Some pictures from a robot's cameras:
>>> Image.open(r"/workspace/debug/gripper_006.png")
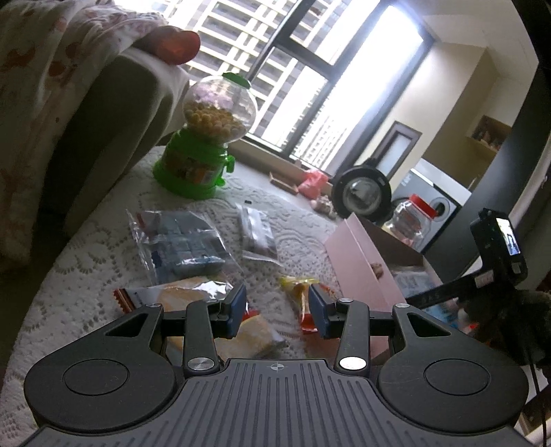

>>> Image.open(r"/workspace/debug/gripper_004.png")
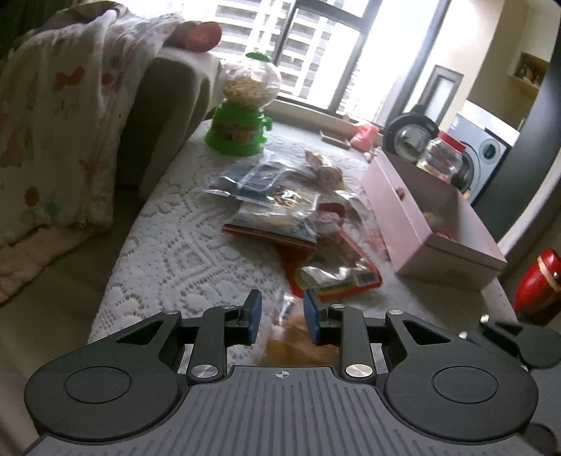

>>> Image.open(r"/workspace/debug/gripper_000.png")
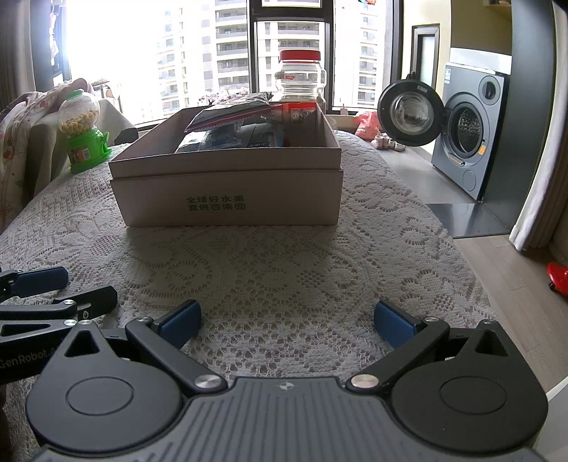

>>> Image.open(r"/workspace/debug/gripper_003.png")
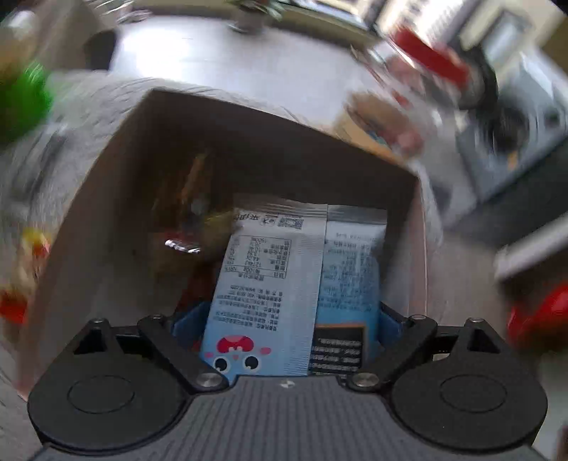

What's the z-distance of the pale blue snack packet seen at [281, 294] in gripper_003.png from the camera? roughly 0.12 metres
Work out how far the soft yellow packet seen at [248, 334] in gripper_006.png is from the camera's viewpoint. roughly 0.16 metres
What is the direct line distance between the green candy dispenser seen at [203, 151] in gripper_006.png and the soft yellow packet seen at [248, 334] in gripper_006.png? roughly 0.20 metres
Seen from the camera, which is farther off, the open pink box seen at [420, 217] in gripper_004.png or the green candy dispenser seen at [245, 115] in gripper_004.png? the green candy dispenser
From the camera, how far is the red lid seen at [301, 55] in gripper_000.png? roughly 0.33 metres
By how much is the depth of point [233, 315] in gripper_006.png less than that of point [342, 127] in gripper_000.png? 2.21 metres
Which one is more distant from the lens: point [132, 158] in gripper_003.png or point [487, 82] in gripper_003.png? point [487, 82] in gripper_003.png
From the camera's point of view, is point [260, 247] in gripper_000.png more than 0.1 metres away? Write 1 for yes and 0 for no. 1
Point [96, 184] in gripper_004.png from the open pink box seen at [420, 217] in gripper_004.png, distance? roughly 0.38 metres
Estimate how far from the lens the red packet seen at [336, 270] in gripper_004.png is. roughly 0.23 metres
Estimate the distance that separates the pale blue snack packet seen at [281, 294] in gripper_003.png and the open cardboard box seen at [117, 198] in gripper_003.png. roughly 0.12 metres
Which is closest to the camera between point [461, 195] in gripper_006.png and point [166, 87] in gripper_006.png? point [166, 87] in gripper_006.png
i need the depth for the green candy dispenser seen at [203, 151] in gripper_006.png roughly 0.27 metres
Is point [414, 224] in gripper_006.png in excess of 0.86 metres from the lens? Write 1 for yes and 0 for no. 0
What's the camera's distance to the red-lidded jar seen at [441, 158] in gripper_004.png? roughly 0.42 metres
